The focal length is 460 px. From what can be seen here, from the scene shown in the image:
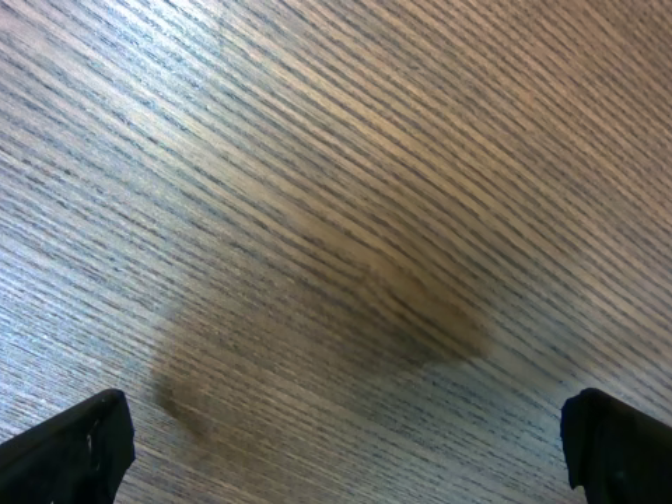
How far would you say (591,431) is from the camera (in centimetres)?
8.6

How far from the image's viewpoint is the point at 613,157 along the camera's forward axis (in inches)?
4.30

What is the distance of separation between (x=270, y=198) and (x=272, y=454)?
0.210ft

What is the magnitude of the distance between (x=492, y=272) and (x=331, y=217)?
1.66 inches

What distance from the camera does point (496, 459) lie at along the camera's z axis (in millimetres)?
119

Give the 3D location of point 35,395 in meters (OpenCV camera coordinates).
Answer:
(-0.071, 0.034, 0.109)

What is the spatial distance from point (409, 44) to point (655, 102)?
6.3cm

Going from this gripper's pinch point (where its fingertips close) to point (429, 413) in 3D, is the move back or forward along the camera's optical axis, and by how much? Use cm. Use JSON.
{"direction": "forward", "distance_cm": 2.1}

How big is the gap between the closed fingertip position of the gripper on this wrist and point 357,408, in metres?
0.020

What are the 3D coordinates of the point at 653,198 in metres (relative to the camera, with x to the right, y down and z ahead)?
(0.081, -0.014, 0.111)

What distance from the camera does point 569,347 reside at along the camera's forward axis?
116mm

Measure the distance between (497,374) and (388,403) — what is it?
29 millimetres

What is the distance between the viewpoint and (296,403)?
0.113 m

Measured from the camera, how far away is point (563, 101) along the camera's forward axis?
0.350 feet

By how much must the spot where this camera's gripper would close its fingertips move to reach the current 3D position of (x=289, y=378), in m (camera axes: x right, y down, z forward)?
(-0.015, -0.003, 0.017)

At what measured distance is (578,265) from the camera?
113mm

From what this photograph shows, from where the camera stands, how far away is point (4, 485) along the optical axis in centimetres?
6.4

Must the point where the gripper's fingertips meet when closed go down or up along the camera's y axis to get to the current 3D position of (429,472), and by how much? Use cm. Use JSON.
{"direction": "down", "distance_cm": 2.4}

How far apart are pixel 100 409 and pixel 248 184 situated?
0.054 metres

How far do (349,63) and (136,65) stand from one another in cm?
4.6

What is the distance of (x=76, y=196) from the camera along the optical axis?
10.4 centimetres

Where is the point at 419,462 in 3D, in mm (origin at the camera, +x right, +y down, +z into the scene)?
(22, 55, 118)
